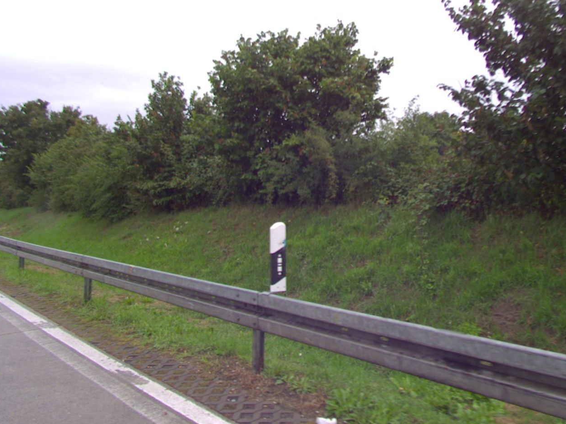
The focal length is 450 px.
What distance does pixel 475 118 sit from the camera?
20.6 ft

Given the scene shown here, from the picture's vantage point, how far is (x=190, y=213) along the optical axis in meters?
13.2

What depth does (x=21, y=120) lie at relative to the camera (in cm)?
3533

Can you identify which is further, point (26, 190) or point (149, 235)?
point (26, 190)

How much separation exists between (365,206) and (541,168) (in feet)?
12.5

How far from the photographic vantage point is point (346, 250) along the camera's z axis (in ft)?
24.8

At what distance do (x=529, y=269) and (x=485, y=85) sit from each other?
2.40 metres

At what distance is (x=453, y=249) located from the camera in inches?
250

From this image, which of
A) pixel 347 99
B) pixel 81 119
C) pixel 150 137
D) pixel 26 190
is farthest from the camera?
pixel 26 190

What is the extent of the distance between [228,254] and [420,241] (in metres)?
4.26

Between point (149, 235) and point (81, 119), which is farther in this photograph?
point (81, 119)

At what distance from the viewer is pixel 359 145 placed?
8989 millimetres

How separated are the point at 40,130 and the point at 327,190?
32.5 meters

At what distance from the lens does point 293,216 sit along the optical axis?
9.84 m

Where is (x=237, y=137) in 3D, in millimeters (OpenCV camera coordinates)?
(-1069, -1746, 10898)

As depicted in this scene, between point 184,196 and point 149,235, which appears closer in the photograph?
point 149,235

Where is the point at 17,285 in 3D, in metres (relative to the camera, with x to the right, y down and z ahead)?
(-4.86, 1.30, 8.74)

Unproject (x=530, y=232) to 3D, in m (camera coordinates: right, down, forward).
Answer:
(3.40, 0.28, 6.01)

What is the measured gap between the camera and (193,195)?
14.1m

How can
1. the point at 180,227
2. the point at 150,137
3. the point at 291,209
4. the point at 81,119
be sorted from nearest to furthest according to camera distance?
1. the point at 291,209
2. the point at 180,227
3. the point at 150,137
4. the point at 81,119

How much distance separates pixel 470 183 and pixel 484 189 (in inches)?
11.7

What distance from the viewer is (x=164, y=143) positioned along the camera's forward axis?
45.2ft

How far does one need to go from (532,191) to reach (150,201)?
11372 mm
